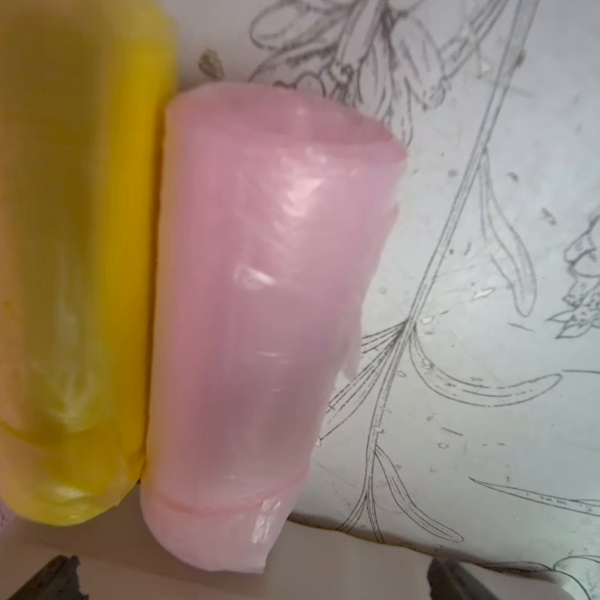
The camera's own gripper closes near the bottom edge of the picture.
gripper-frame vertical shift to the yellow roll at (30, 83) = up by 3.7 inches
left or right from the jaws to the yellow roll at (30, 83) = left
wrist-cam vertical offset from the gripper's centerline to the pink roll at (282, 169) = up by 3.3 inches
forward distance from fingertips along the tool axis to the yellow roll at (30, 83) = 0.5 inches
